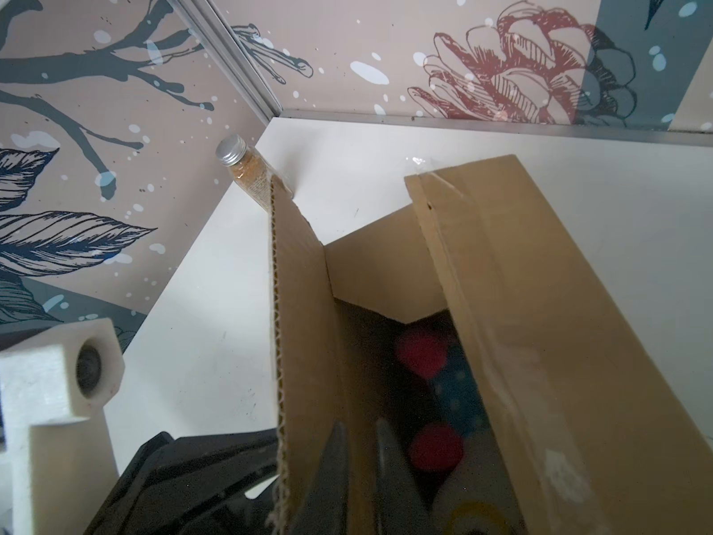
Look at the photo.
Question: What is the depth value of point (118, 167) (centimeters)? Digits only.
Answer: 48.8

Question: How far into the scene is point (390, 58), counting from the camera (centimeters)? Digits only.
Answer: 42.0

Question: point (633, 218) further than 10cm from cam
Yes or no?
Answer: yes

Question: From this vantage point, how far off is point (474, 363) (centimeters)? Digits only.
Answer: 10.5

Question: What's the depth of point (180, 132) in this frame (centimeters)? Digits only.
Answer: 54.0

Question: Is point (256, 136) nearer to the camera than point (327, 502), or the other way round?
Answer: point (327, 502)

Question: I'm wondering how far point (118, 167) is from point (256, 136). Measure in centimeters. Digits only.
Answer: 26.5

